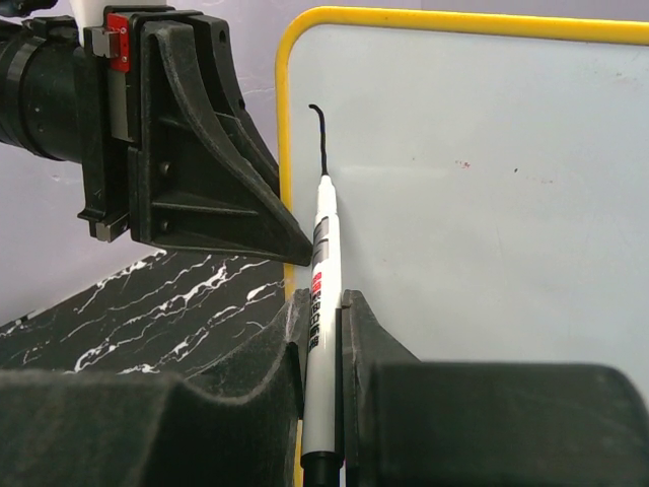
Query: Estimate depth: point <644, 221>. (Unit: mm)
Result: About 147 mm
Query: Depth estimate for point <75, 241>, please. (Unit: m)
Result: About 0.579 m
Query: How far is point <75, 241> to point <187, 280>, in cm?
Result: About 15.9 cm
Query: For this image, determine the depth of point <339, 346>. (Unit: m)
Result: About 0.104 m
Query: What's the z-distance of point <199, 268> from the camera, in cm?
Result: About 56.1 cm
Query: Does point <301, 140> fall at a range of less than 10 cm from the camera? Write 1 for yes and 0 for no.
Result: 0
